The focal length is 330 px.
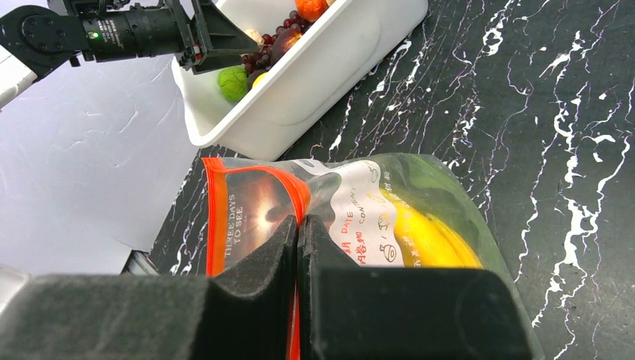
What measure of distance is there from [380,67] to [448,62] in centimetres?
11.0

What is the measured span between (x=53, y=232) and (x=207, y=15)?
535mm

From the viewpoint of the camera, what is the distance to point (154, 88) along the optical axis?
69.6 centimetres

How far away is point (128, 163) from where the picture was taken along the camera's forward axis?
2.285 feet

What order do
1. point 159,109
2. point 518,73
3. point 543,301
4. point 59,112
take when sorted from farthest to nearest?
point 159,109 > point 59,112 > point 518,73 > point 543,301

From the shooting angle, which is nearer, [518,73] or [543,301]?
[543,301]

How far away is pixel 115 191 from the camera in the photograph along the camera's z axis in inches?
27.32

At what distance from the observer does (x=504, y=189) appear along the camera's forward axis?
0.351 m

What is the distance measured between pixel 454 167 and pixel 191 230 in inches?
20.13

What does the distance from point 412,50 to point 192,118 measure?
361mm

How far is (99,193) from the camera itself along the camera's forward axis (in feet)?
2.211

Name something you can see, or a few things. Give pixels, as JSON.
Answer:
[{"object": "bag", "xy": [419, 184]}, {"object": "red-orange zipper", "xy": [216, 217]}]

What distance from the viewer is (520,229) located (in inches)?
12.96

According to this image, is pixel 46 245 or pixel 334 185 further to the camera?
pixel 46 245

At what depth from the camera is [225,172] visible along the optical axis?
0.625 feet

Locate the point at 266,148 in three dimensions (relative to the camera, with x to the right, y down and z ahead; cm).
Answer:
(-8.5, -5.8, 53.5)

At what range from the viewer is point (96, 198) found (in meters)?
0.672

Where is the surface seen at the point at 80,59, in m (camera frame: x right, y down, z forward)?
(-0.439, -0.229, 0.594)
